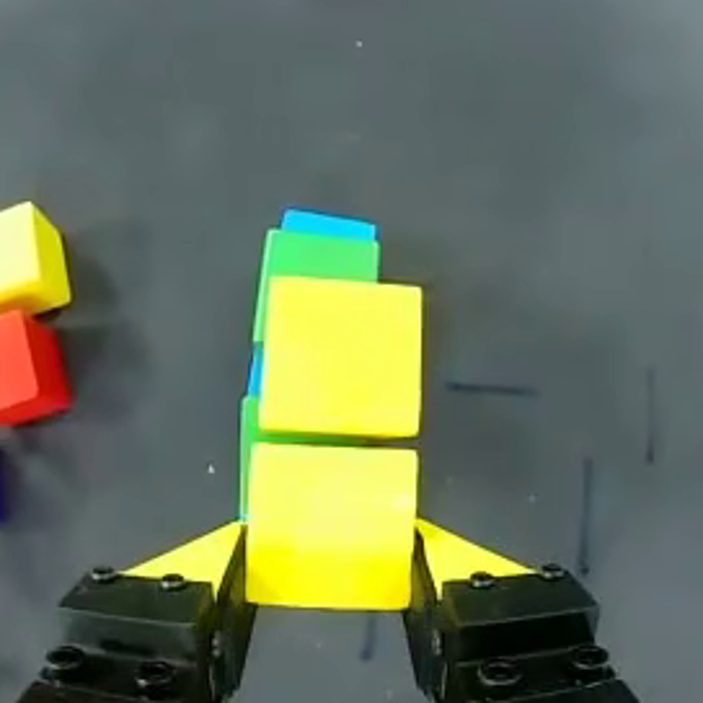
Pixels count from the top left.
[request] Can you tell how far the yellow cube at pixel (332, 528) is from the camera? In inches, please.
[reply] 3.6 inches.
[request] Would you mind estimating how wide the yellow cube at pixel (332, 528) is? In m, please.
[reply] 0.029 metres.
